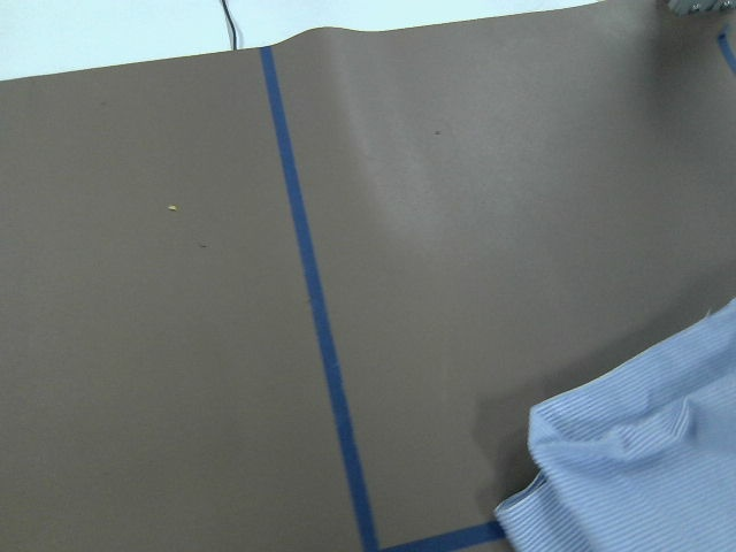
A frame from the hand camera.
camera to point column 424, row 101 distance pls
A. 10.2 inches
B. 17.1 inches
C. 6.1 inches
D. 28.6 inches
B. 17.1 inches
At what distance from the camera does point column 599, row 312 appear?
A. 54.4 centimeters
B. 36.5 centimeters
B. 36.5 centimeters
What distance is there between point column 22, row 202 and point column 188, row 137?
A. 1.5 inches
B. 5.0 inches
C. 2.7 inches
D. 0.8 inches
B. 5.0 inches
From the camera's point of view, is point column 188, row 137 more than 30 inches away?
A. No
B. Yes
A. No
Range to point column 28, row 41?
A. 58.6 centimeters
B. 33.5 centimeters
A. 58.6 centimeters
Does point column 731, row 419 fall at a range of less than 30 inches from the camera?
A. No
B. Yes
B. Yes
